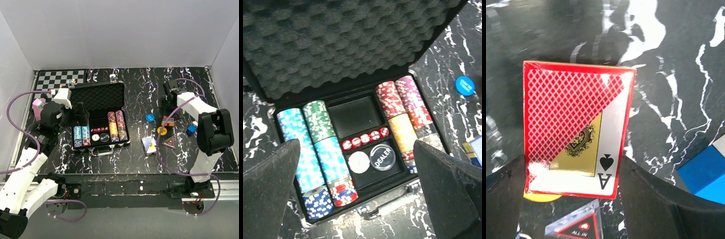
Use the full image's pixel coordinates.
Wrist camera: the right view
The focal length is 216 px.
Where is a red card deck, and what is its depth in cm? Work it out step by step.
Position in the image: (577, 125)
Endpoints: (524, 126), (625, 134)
Span in the image = √((625 - 524)² + (134 - 126)²) = 101 px
Actual span ≈ 6.3 cm
Depth = focal length · actual span / span in the image = 216 · 6.3 / 101 = 13.5 cm
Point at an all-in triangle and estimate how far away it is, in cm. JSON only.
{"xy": [580, 228], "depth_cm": 23.2}
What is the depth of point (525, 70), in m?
0.121
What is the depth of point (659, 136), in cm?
18.4
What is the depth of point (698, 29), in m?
0.141
